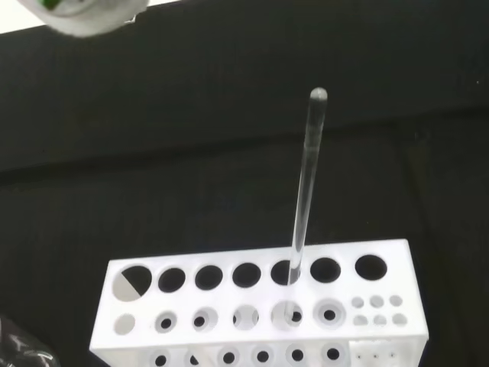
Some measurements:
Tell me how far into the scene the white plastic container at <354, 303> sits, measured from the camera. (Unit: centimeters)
31.4 cm

